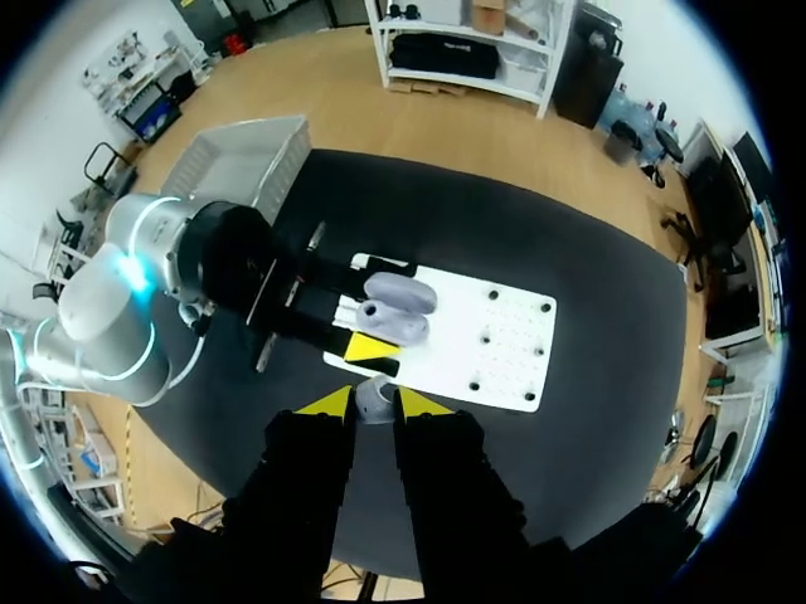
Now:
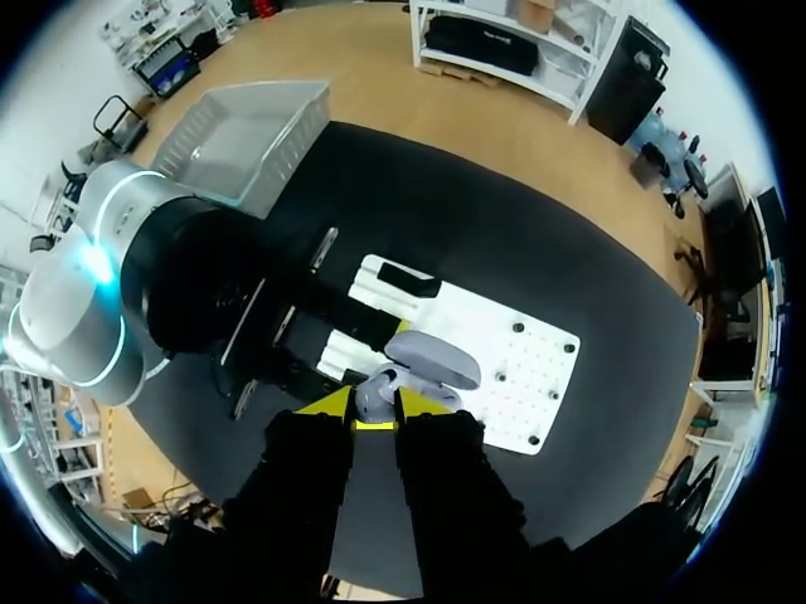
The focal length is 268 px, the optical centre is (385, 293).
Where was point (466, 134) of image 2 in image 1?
[441, 144]
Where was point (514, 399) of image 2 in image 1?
[502, 359]
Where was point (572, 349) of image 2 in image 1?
[548, 308]
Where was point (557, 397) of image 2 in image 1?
[543, 353]
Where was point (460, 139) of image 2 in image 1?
[436, 150]
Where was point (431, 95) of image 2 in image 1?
[403, 112]
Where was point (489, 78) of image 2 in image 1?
[456, 88]
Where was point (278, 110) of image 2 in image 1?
[266, 144]
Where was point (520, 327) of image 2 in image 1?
[495, 295]
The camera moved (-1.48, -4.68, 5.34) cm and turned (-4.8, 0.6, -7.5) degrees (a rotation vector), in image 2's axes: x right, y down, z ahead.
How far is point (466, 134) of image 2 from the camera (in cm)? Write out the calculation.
In image 1: (441, 144)
Lens distortion: too large to triangulate
Estimated depth ≈ 120.5 cm
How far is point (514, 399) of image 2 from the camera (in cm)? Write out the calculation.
In image 1: (502, 359)
Lens distortion: too large to triangulate
Estimated depth ≈ 26.9 cm
